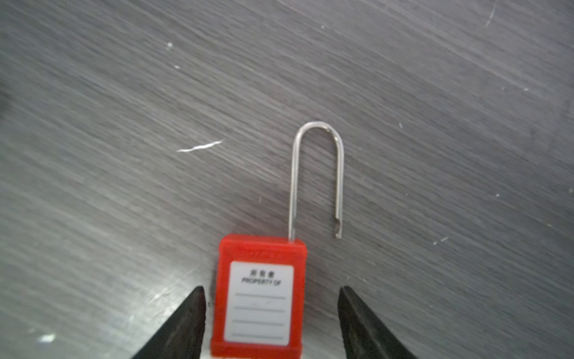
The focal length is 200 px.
- Which object lies further away from the lens, the surface at 225,291 or the surface at 68,30?
- The surface at 68,30.
- 0.07 m: is the red padlock at 258,304 farther than that from the camera?
- Yep.
- What is the Euclidean distance between the red padlock at 258,304 and the surface at 72,316? (in metres)
- 0.096 m.
- The surface at 72,316 closer than 0.2 m to the lens?
- Yep.
